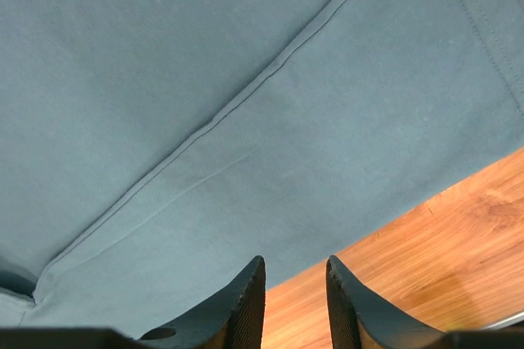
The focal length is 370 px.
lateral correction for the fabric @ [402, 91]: Right.
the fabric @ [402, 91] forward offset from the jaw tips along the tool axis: 12.0 cm.
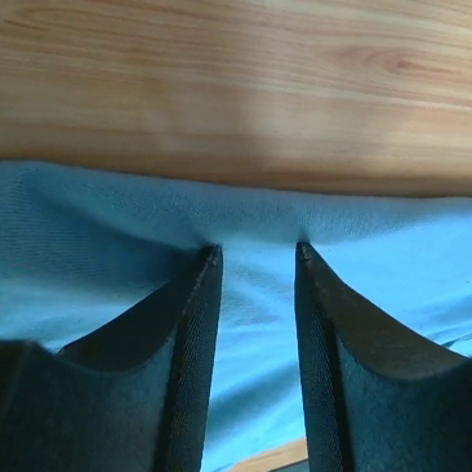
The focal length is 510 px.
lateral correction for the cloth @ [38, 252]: Left.
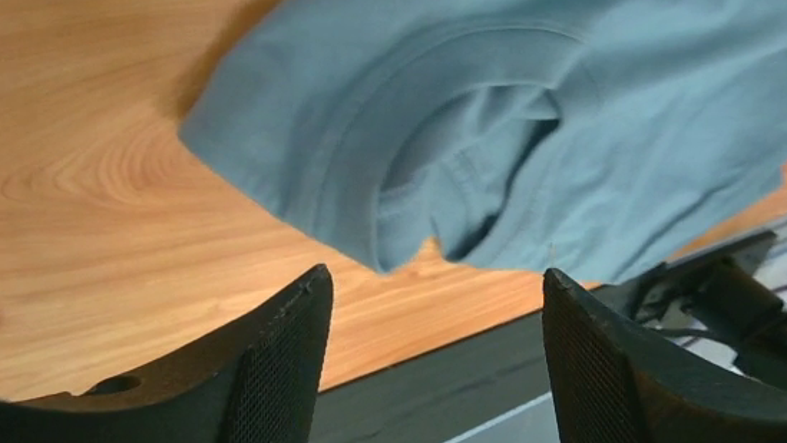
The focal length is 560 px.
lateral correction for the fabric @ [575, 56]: Right.
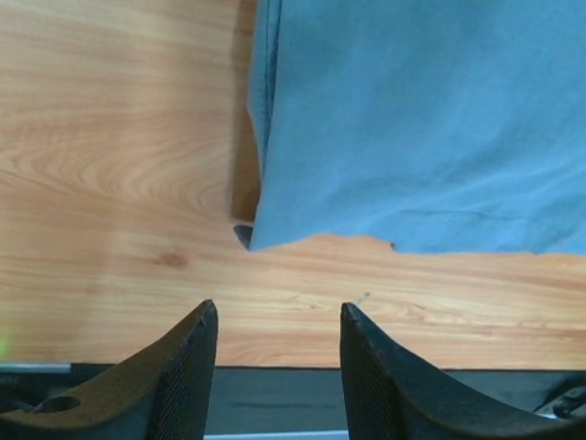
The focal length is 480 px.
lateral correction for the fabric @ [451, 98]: Right.
